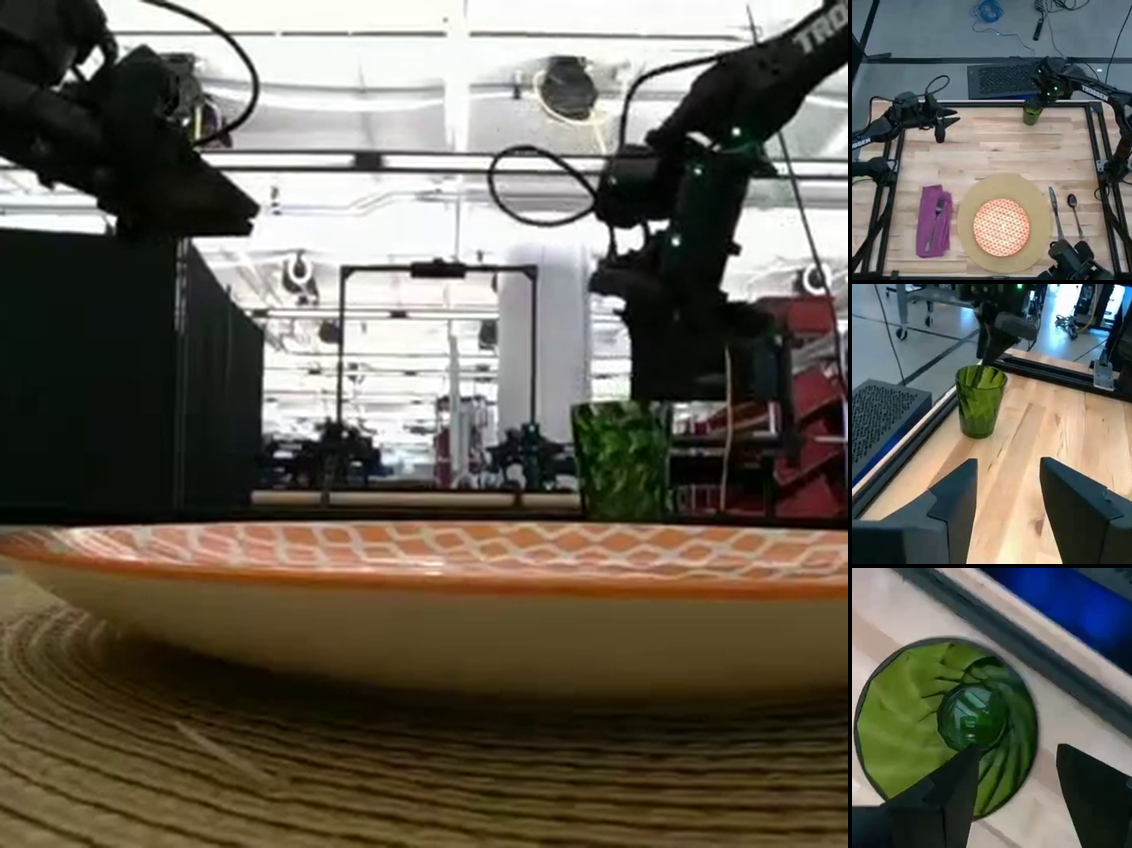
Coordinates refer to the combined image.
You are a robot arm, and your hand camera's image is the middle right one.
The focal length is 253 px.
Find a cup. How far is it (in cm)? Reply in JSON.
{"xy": [979, 401], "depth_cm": 43.1}
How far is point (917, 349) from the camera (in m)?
2.640
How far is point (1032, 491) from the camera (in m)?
0.399
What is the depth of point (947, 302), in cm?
287.1
